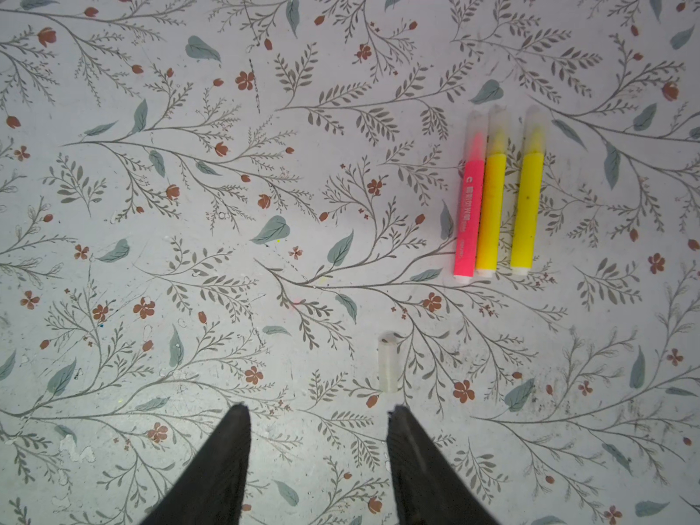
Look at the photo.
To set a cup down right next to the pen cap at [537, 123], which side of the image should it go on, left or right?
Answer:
right
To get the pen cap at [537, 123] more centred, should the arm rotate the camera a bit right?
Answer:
yes
